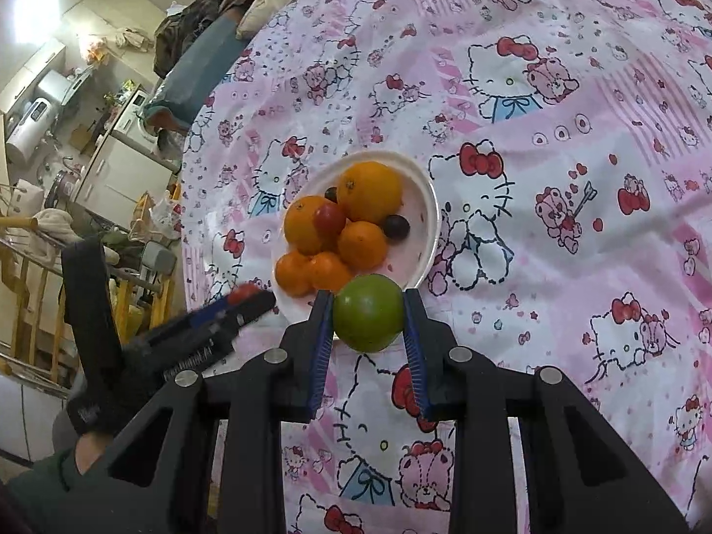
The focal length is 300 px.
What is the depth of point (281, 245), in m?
0.337
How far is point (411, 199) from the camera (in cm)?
28.4
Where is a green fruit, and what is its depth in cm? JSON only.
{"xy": [368, 309], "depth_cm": 11.1}
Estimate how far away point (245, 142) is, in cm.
46.5
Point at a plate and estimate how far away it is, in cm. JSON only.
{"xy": [408, 263], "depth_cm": 26.4}
